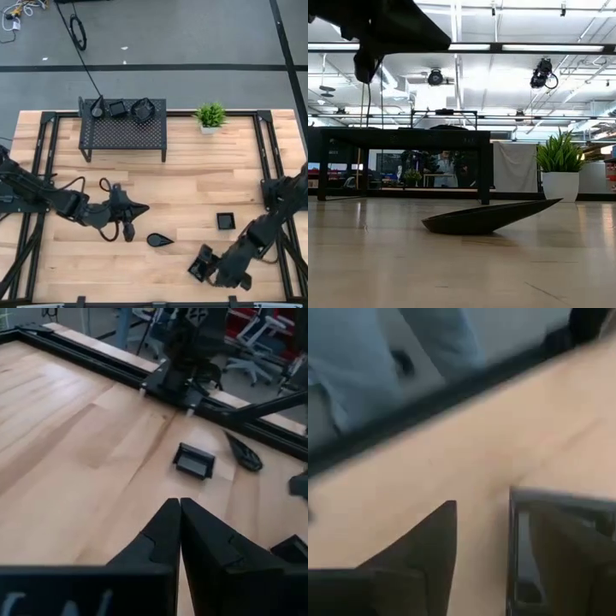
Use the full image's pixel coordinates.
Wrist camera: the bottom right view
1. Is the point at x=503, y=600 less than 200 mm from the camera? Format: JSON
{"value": true}
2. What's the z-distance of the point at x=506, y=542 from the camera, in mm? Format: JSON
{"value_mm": 146}
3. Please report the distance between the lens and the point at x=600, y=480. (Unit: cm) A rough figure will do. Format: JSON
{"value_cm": 17}
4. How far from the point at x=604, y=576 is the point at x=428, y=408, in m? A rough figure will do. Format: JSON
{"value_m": 0.14}
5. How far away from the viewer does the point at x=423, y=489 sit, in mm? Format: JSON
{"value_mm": 152}
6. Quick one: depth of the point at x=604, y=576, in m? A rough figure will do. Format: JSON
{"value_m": 0.06}
